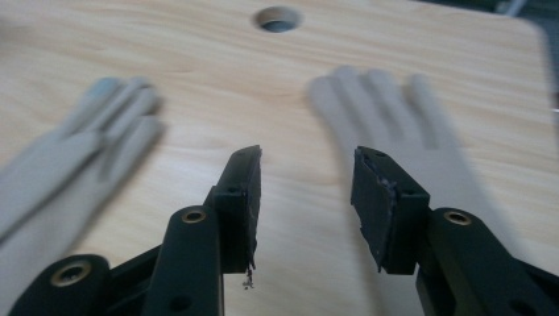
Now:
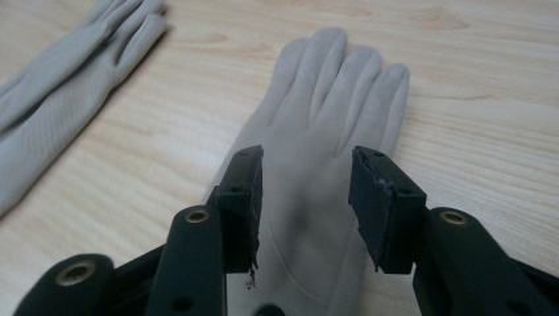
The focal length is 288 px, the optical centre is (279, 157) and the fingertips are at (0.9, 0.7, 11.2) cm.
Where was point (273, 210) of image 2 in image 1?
out of view
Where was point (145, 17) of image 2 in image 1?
[135, 122]
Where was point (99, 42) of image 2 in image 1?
[84, 159]
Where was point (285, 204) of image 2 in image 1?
out of view
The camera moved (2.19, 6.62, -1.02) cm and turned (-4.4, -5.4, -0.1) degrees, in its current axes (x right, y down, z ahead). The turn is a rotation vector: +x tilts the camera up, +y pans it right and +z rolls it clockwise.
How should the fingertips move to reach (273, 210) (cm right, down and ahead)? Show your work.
In image 1: out of view, so can't triangulate
Estimated depth ≈ 12.4 cm
Right of the camera = (x - centre x) × depth / focal length = (273 - 279) × 12.4 / 288 = -0.3 cm
Down from the camera = (y - centre y) × depth / focal length = (210 - 157) × 12.4 / 288 = 2.3 cm
From the fingertips = (right, down, depth) - fingertips = (-0.3, 2.3, 12.4) - (0.9, 0.7, 11.2) = (-1.2, 1.6, 1.2) cm
Between the fingers? no
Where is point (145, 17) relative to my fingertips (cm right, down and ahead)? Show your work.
In image 1: (135, 122)
Lens distortion: small
With the camera's turn undone = (135, 122) rotated by (4.4, 5.4, 0.1) degrees = (166, 101)
Parallax in y = 101 - 17 = 84 px
Pixels from centre = 101 - 157 = -56 px
Depth = (focal length × move down - pixels from centre × move ahead) / parallax = (288 × 6.62 - (-56) × (-1.02)) / 84 = (1906.56 - 57.12) / 84 = 1849.44 / 84 = 22.0 cm
Right of the camera = (x - centre x) × depth / focal length = (145 - 279) × 22.0 / 288 = -10.2 cm
Down from the camera = (y - centre y) × depth / focal length = (17 - 157) × 22.0 / 288 = -10.7 cm
From the fingertips = (right, down, depth) - fingertips = (-10.2, -10.7, 22.0) - (0.9, 0.7, 11.2) = (-11.1, -11.4, 10.8) cm
Between the fingers? no
